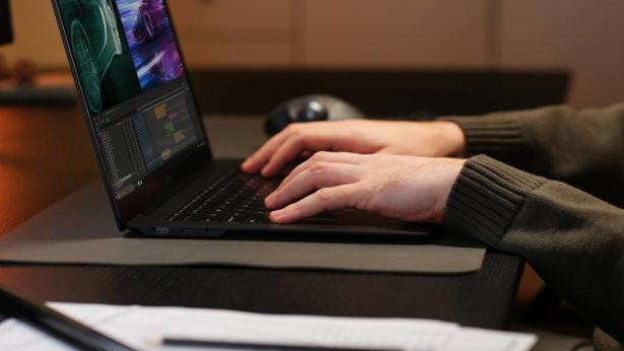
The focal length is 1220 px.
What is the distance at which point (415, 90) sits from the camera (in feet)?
6.46

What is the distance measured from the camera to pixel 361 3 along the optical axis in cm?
375

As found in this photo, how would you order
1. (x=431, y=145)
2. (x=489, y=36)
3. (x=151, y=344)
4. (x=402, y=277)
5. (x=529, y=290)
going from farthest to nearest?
(x=489, y=36), (x=529, y=290), (x=431, y=145), (x=402, y=277), (x=151, y=344)

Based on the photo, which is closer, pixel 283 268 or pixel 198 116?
pixel 283 268

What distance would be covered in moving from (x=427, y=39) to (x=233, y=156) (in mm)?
2418

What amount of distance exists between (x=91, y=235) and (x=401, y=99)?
0.90 metres

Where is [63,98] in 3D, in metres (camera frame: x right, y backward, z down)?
(-0.38, -1.87, -0.12)

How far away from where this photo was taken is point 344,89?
2008 millimetres

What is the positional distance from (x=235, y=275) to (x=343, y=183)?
0.61 feet

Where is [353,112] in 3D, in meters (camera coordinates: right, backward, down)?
(0.05, -1.52, -0.08)

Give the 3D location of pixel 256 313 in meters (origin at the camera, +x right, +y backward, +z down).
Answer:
(-0.04, -0.80, 0.09)

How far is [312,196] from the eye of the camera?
3.41 ft

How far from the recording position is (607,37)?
12.0 ft

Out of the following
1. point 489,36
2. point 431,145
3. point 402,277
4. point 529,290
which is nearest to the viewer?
point 402,277

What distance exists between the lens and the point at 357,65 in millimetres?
3764

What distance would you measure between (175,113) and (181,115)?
0.06 feet

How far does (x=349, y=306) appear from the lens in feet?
2.70

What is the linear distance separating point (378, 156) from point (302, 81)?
1.09 metres

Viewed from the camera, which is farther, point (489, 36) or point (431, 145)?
point (489, 36)

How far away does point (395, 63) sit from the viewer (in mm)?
3755

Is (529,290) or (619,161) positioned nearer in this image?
(619,161)

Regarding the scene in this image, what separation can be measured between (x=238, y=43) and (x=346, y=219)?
9.29ft

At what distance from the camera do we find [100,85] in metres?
1.07
